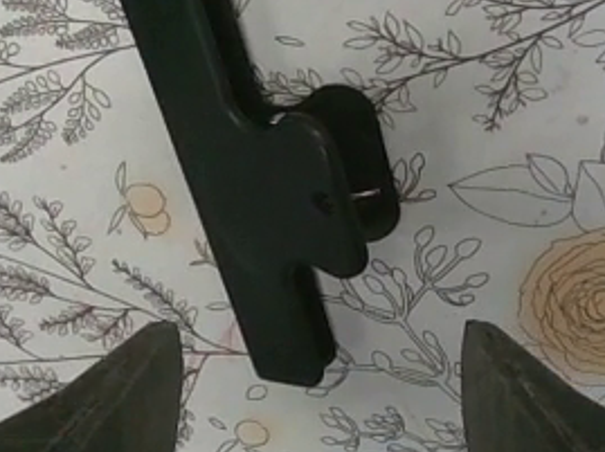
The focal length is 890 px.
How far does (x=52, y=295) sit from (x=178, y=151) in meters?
0.061

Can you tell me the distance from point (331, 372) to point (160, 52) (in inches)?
3.49

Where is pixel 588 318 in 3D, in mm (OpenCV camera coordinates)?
(64, 21, 196)

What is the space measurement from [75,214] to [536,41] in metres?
0.113

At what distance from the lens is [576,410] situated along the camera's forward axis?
0.103 m

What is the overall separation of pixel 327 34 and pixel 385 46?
0.012 meters

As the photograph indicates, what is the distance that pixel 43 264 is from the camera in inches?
8.75

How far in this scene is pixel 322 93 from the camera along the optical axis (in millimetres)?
181

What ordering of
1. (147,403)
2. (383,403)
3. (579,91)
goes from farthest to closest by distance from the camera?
(383,403)
(579,91)
(147,403)

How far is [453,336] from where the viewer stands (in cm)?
20.6

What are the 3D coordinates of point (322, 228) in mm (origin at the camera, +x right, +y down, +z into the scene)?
(4, 0, 179)

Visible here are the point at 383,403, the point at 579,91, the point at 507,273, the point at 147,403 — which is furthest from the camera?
the point at 383,403

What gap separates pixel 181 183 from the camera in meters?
0.203

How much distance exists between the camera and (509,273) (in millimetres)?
195

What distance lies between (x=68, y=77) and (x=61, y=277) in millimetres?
53

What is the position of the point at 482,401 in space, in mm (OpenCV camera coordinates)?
(26, 25, 127)

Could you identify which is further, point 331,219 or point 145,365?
point 331,219

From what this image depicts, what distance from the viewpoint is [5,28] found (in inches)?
7.66

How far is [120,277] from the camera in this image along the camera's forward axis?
0.219 meters

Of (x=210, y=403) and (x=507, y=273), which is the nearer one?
(x=507, y=273)

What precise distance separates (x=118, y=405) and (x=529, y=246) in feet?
0.370

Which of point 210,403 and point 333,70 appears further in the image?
point 210,403

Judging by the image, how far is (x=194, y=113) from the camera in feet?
0.601
